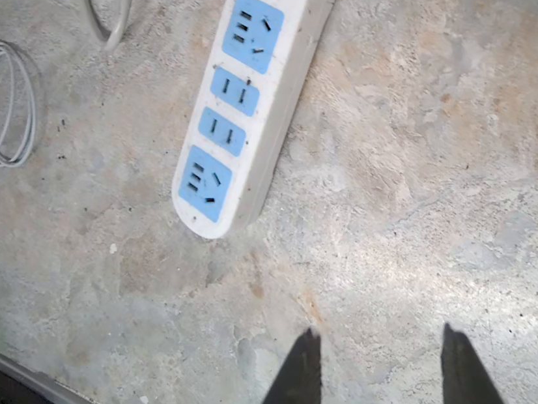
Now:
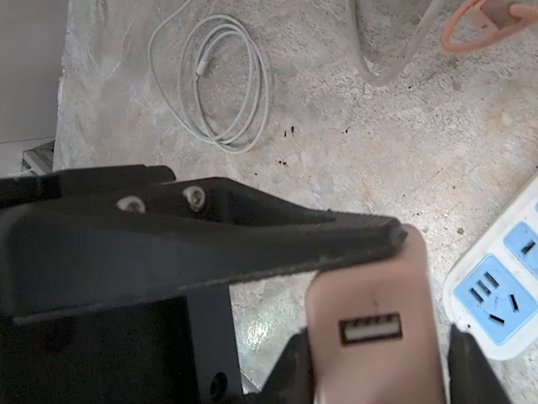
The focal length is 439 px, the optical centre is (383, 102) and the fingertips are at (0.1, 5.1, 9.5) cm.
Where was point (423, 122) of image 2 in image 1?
[153, 70]
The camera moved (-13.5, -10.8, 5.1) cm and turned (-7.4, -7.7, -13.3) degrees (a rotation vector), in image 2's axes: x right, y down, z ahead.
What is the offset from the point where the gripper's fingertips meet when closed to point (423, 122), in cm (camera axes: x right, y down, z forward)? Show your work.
Match in image 1: (153, 70)
Lens distortion: small
Without the rotation = (153, 70) rotated by (7.4, 7.7, 13.3) degrees = (238, -28)
Shift in x = 238 - 423 = -185 px
Pixels from centre = 238 - 383 = -145 px
Depth = (focal length * move right - pixels from centre * move ahead) / shift = (439 * (-13.5) - (-145) * 5.1) / (-185) = (-5926.5 - (-739.5)) / (-185) = -5187 / (-185) = 28.0 cm
Right of the camera = (x - centre x) * depth / focal length = (423 - 383) * 28.0 / 439 = 2.6 cm
Down from the camera = (y - centre y) * depth / focal length = (122 - 102) * 28.0 / 439 = 1.3 cm
From the fingertips = (right, down, depth) - fingertips = (2.6, 1.3, 28.0) - (0.1, 5.1, 9.5) = (2.5, -3.8, 18.5) cm
Between the fingers? no
